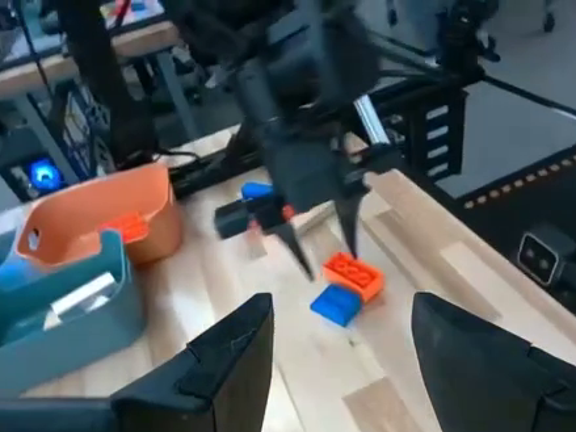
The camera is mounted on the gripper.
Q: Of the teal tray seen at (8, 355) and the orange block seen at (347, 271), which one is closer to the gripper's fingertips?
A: The orange block
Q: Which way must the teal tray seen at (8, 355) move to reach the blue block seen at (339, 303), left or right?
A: Right
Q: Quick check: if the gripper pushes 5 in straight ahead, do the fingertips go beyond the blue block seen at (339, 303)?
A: No
